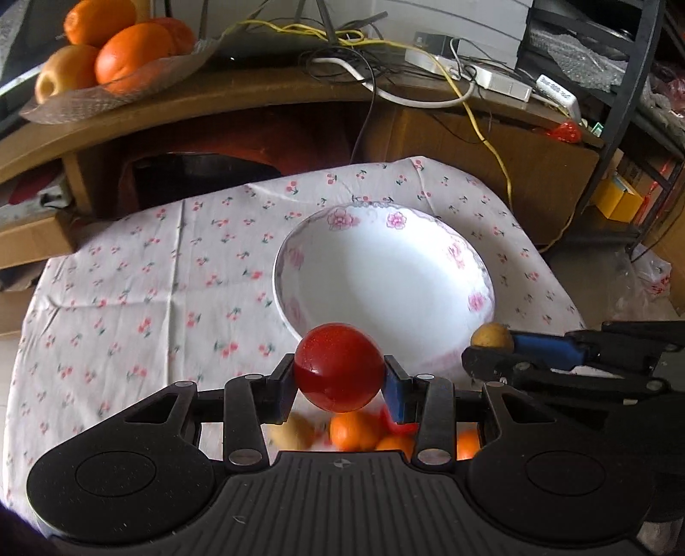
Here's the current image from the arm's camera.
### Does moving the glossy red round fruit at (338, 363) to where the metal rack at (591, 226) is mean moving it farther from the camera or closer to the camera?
Farther.

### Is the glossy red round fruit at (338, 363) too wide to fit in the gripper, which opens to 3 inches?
No.

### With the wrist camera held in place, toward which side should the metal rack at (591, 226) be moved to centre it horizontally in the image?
Left.

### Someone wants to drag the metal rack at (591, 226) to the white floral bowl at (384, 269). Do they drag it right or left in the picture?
Left.

